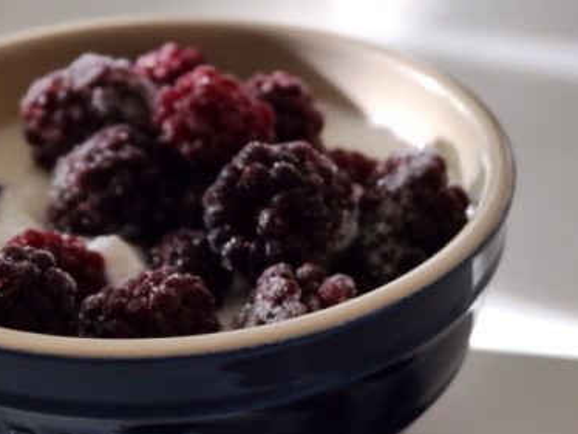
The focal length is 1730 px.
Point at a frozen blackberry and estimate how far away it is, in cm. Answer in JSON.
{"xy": [278, 209], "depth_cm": 29.9}
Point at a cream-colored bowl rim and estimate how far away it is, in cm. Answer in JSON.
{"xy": [156, 346], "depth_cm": 26.9}
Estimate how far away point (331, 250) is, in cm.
30.4
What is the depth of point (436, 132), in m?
0.346
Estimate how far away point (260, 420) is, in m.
0.277
